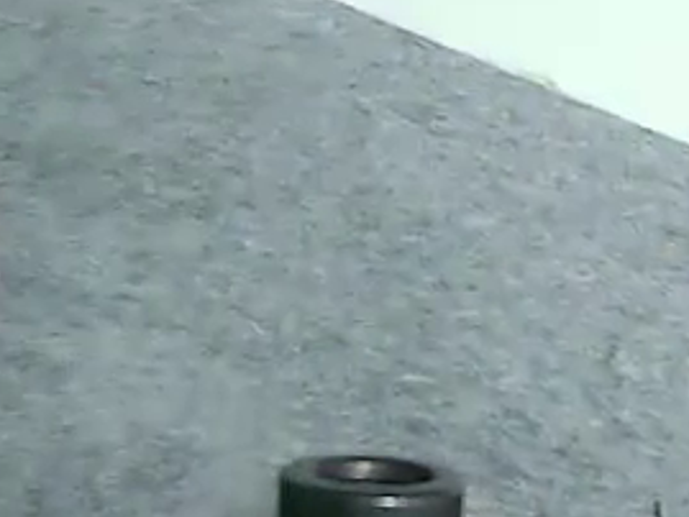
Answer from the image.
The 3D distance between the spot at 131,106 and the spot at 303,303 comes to 0.119 m.
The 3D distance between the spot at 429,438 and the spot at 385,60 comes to 0.225 m.
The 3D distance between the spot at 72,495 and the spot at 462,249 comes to 0.160 m.
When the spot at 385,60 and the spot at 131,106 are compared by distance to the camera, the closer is the spot at 131,106.
